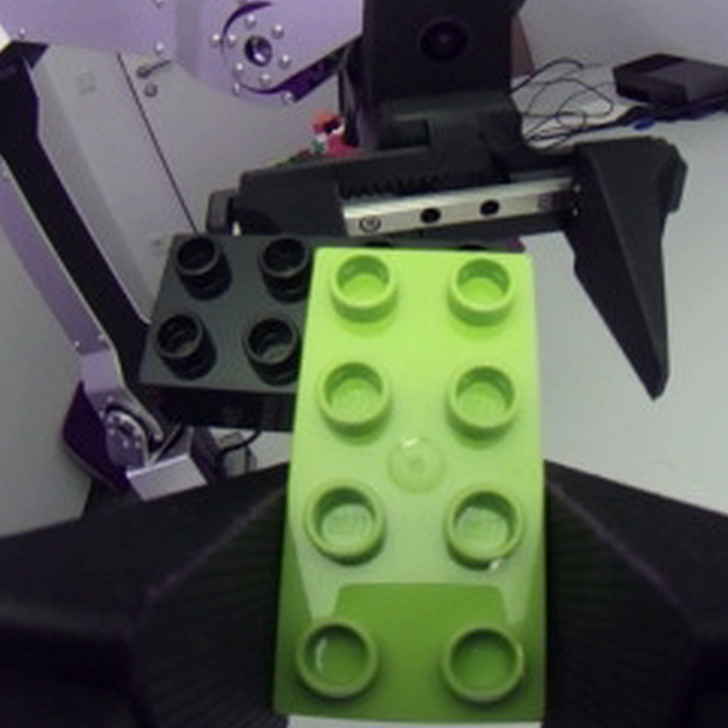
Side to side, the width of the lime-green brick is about 3.4 centimetres.
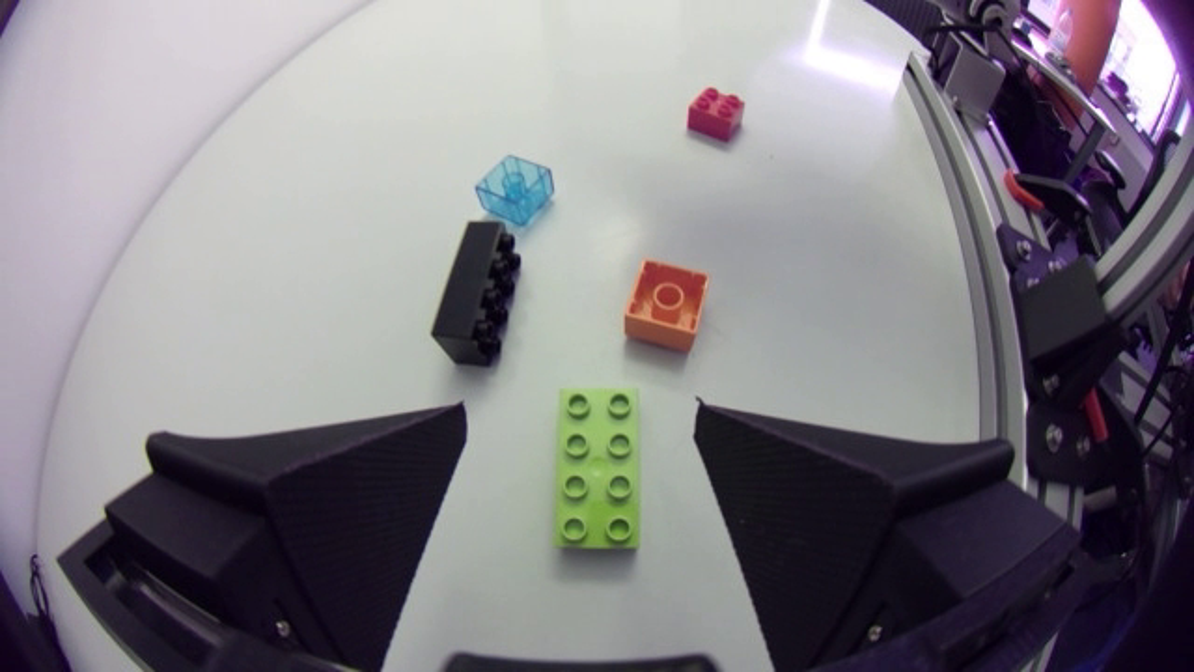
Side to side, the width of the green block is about 3.0 centimetres.
